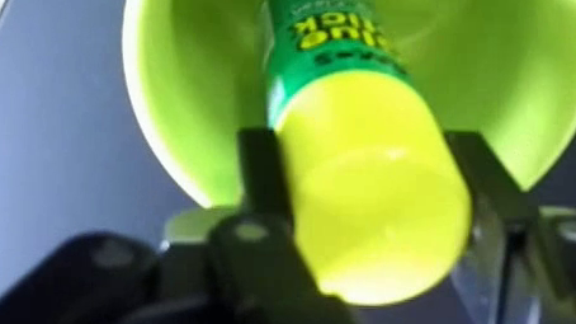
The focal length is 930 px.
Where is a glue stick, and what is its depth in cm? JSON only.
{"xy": [371, 170], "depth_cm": 14.5}
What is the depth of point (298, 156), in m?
0.153
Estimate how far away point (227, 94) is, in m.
0.215
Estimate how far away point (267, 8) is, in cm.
22.3
